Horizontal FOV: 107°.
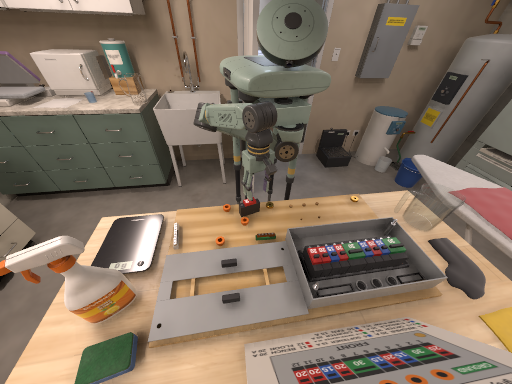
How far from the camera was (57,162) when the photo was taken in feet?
5.653

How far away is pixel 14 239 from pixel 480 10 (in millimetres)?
4687

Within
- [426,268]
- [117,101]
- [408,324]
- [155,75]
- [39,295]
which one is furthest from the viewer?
[155,75]

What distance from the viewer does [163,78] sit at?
1.948m

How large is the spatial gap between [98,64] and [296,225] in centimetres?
227.1

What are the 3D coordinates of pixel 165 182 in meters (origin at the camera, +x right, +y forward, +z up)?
(-0.975, 2.058, 0.102)

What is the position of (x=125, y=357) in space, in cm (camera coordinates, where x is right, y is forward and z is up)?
(-26.9, 39.4, -34.1)

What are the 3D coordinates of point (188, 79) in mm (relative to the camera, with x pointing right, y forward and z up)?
(-702, 1987, 1171)

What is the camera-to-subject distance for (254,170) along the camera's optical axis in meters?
0.558

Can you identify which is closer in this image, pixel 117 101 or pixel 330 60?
pixel 117 101

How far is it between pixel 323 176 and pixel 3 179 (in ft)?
10.610

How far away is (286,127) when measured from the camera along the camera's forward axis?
80.1 centimetres

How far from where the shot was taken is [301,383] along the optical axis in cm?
28.7

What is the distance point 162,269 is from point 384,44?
274.1cm

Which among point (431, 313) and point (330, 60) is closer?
point (431, 313)

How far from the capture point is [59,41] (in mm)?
1658

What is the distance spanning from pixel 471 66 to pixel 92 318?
325.3cm

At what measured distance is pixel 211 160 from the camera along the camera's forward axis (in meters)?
2.612

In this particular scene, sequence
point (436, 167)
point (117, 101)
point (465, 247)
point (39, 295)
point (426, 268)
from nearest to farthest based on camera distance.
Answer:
1. point (426, 268)
2. point (465, 247)
3. point (436, 167)
4. point (39, 295)
5. point (117, 101)

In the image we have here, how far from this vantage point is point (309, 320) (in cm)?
48.1

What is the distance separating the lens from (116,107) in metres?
1.536

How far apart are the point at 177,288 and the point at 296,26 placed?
0.886 meters

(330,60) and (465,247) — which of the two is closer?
(465,247)
